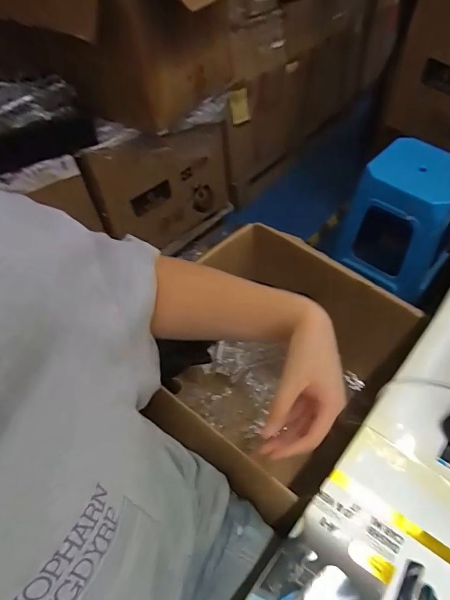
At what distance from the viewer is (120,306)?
0.30 m

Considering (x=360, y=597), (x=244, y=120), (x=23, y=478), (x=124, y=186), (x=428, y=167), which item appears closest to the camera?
(x=23, y=478)

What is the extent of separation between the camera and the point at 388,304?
0.67 metres

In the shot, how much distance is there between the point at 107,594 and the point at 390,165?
129.0cm

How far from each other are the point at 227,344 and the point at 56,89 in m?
0.83

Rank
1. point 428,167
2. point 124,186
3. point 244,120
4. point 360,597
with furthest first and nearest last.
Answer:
point 244,120 > point 124,186 > point 428,167 > point 360,597

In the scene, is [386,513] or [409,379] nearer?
[386,513]

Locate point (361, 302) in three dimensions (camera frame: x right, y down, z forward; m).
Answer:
(0.264, 0.011, 0.694)

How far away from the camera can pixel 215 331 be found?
0.41 meters

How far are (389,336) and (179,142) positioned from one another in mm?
1014

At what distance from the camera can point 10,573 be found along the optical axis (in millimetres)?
191

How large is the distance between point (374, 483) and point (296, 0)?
1.85 m

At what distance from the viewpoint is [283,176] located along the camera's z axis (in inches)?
72.24

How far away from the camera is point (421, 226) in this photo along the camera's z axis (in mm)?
1140

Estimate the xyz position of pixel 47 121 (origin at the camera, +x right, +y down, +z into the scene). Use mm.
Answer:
(-451, -448, 1214)

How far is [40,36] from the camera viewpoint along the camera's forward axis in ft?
3.92

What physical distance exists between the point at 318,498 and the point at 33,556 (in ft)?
0.81

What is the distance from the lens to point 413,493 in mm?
332

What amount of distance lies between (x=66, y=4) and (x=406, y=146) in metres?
0.99

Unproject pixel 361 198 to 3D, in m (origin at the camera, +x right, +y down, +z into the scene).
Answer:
(0.448, -0.306, 1.228)

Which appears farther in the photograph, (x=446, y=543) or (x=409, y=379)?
(x=409, y=379)

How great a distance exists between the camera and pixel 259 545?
40.9 centimetres
